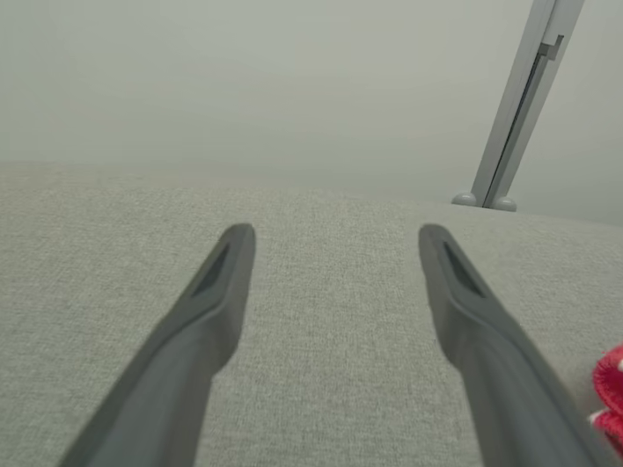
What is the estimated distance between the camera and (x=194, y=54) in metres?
0.619

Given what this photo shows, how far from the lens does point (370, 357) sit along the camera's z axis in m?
0.230

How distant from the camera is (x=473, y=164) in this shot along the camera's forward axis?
67.0 cm

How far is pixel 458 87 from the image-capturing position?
0.605 m

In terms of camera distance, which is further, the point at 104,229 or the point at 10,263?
the point at 104,229

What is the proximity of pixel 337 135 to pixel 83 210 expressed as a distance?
1.354 ft

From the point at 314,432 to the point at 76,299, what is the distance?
15.4 centimetres

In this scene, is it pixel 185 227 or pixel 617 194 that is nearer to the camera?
pixel 185 227

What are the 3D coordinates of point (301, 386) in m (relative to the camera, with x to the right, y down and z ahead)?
(-0.005, 0.074, 0.214)

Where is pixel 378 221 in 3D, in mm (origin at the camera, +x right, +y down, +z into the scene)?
(57, -10, 360)

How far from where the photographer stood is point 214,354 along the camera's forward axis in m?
0.082

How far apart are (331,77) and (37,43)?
0.428 metres

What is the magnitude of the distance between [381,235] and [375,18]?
0.375m

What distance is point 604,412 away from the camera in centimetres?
20.6

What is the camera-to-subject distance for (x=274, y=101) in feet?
2.116

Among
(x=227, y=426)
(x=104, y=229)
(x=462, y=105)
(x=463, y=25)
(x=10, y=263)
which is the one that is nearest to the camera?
(x=227, y=426)

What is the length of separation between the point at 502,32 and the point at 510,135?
162 mm

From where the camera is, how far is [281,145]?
684 mm

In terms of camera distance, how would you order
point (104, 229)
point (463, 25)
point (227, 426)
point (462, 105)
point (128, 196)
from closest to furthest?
1. point (227, 426)
2. point (104, 229)
3. point (128, 196)
4. point (463, 25)
5. point (462, 105)

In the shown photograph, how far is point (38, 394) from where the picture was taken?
0.674ft

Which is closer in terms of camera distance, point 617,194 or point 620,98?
point 620,98

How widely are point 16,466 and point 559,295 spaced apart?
30.8 cm

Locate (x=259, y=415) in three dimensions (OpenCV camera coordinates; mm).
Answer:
(-23, 82, 201)
